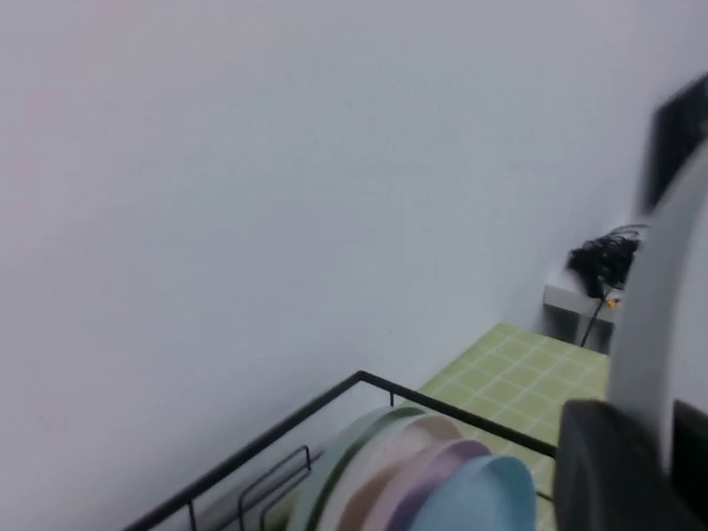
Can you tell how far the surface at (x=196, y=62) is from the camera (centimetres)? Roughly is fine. 44 centimetres
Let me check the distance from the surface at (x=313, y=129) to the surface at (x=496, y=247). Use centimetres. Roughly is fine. 36 centimetres
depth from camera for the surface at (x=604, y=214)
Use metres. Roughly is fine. 1.02 metres
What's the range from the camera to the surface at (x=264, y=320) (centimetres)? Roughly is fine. 55 centimetres
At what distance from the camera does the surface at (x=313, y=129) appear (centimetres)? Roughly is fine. 53 centimetres
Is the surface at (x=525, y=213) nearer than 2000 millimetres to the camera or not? yes
